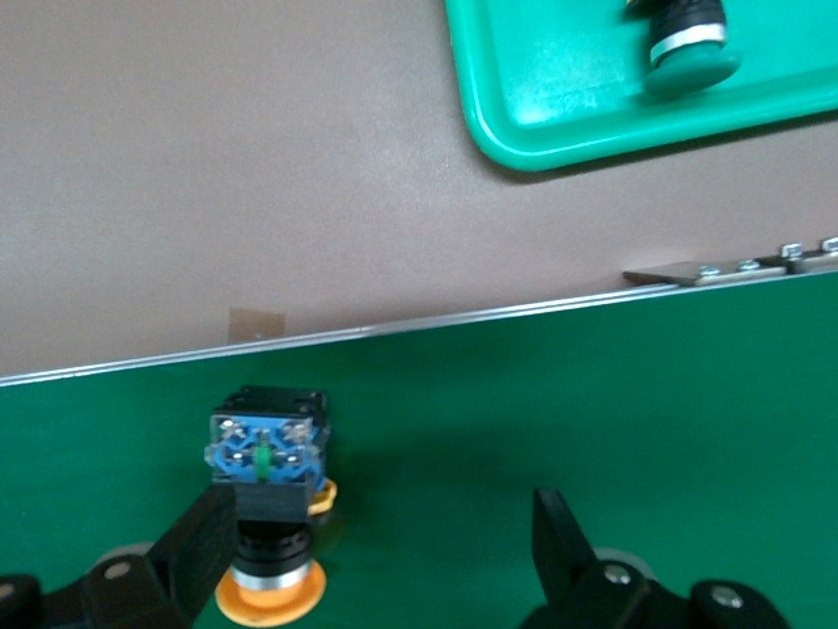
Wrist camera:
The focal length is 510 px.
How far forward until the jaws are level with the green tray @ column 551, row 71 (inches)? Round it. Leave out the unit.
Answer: 4
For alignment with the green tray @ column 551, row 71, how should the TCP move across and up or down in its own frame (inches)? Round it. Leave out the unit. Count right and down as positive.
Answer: 3, -7
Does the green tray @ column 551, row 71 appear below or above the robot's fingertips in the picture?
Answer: above
